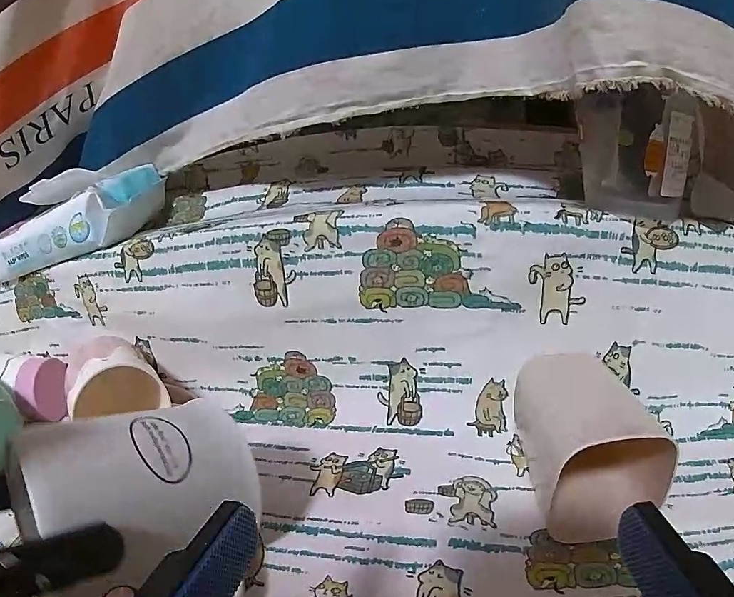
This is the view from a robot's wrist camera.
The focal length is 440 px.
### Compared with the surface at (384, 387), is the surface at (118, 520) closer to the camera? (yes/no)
yes

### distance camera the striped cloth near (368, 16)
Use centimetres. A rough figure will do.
27 cm

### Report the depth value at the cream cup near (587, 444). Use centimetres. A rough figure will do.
17 cm

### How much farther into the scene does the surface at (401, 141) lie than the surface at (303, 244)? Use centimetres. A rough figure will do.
12 cm

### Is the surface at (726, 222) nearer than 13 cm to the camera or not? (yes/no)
no

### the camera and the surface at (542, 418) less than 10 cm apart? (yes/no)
no

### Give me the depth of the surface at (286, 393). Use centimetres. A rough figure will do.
34 cm

